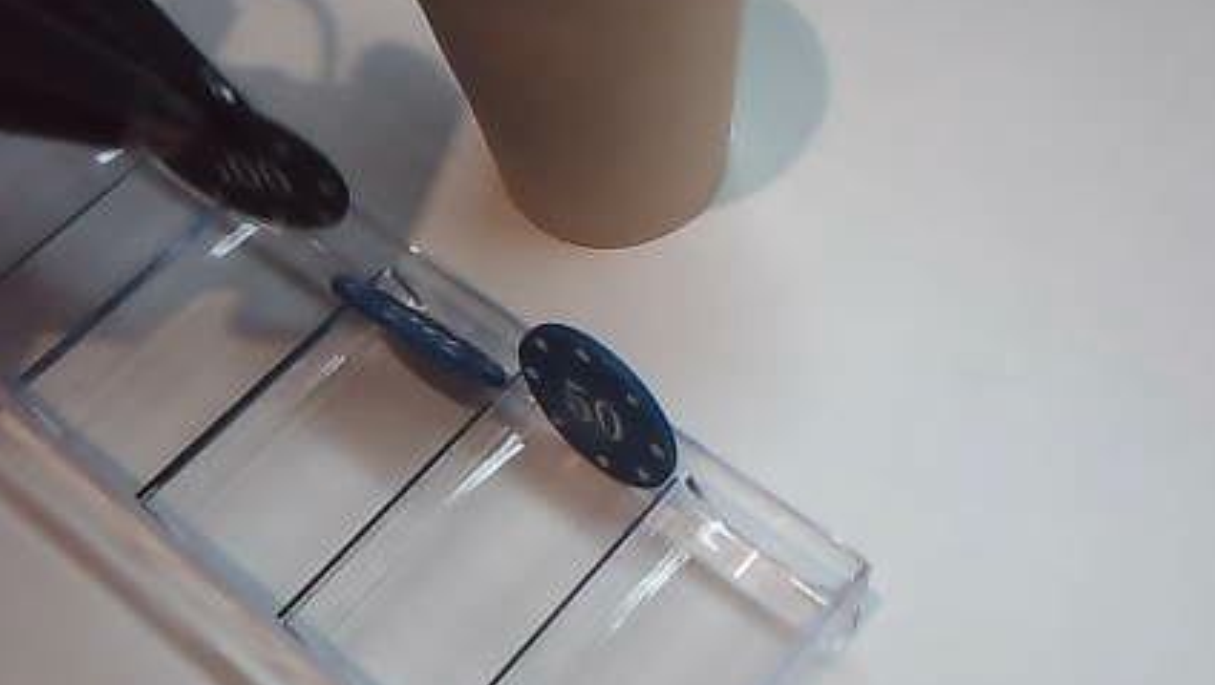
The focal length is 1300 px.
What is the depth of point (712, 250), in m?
0.289
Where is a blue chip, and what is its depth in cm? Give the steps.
Pixel: (580, 382)
Endpoints: (528, 335), (670, 477)
Size in the image = √((670 - 528)² + (477 - 335)²) = 201 px
True size ≈ 3.7 cm
Depth = focal length × true size / size in the image = 1300 × 3.7 / 201 = 23.9 cm
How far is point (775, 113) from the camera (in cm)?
30.5
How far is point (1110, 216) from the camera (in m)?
0.287
